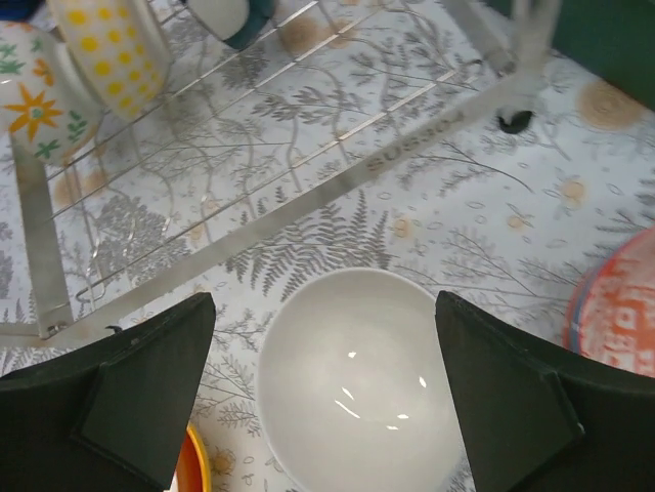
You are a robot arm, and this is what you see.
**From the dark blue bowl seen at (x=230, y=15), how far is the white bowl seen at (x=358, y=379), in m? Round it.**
roughly 0.26 meters

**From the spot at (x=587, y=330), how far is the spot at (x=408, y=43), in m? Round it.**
roughly 0.26 meters

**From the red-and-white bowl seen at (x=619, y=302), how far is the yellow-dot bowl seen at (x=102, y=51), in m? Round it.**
roughly 0.35 meters

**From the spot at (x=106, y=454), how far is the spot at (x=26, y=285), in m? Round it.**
roughly 0.43 meters

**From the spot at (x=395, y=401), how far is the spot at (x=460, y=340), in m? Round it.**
roughly 0.14 meters

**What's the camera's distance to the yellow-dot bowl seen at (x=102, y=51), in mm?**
Depth: 277 millimeters.

